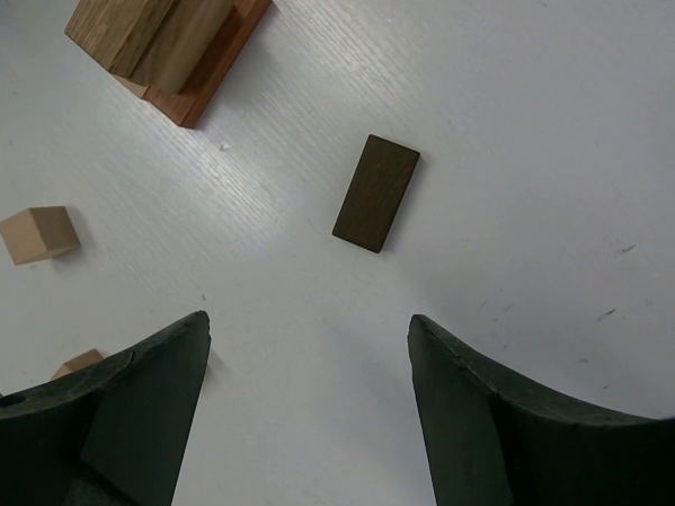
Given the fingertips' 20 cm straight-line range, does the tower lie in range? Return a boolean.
true
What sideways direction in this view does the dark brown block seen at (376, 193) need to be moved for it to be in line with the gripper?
left
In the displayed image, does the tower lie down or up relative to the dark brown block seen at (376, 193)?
up
